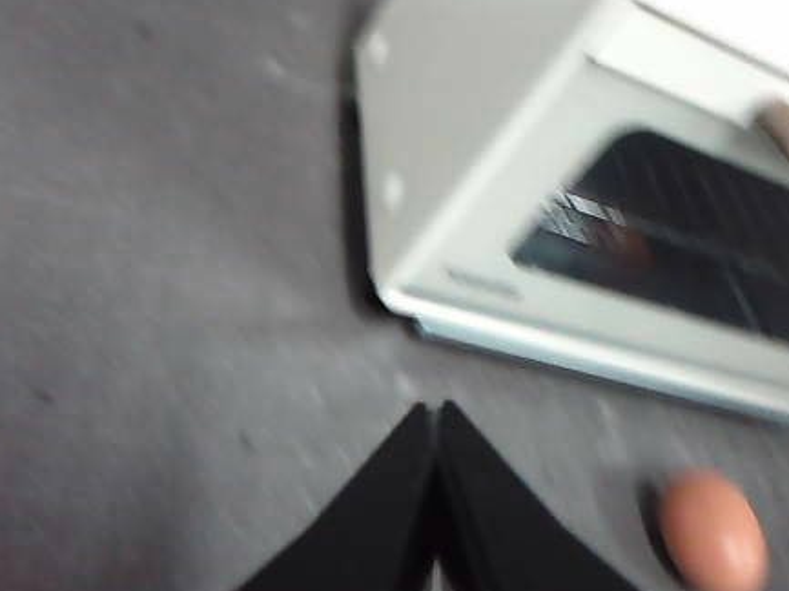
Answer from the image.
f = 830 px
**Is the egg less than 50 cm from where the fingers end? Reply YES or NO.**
YES.

